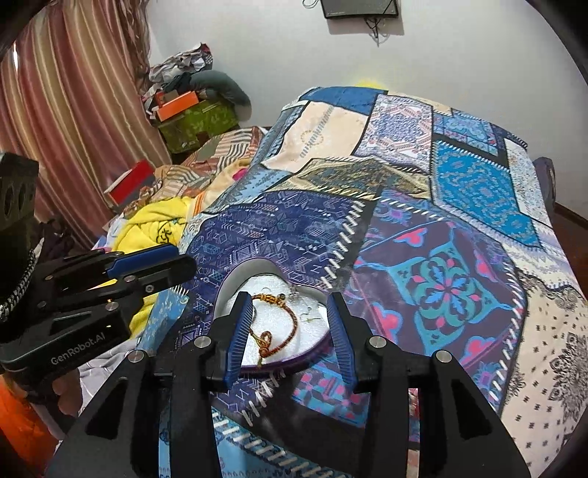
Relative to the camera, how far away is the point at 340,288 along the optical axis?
0.655 feet

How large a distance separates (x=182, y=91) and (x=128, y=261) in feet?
4.98

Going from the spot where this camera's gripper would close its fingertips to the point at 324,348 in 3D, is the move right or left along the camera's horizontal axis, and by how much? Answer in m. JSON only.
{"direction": "right", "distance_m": 0.030}

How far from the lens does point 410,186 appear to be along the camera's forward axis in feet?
0.95

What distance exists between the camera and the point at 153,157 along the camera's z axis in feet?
4.83

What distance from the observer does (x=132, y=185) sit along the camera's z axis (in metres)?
0.95

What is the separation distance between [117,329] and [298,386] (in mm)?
137

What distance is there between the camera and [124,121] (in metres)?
1.20

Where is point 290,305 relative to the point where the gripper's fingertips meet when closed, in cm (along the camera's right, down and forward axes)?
(0.2, 1.4, 5.2)

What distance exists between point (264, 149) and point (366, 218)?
1.212 feet

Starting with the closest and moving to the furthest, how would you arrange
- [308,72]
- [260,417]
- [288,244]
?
[260,417] → [288,244] → [308,72]

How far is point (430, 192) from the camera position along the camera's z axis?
0.923 feet

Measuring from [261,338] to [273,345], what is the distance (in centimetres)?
1.2

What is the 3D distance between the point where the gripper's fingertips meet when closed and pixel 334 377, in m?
0.08

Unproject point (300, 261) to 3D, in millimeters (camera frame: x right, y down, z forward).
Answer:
(13, 18, 225)

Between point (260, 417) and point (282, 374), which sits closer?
point (260, 417)

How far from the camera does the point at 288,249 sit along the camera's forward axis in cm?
23.3

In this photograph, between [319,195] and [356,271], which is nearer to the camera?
[356,271]

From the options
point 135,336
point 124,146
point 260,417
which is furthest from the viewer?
point 124,146

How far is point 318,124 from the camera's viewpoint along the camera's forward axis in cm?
50.2

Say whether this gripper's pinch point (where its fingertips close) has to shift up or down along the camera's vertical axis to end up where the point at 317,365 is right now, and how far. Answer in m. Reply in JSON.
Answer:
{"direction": "down", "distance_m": 0.062}

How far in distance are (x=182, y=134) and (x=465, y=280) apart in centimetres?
167.5

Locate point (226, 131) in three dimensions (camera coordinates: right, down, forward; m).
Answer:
(-0.451, -0.837, 1.520)

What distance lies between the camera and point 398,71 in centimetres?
85.5

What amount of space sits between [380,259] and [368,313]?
2.03 inches

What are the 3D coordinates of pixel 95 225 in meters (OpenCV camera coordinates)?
(-1.377, -0.126, 1.201)

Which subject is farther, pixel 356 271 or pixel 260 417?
pixel 356 271
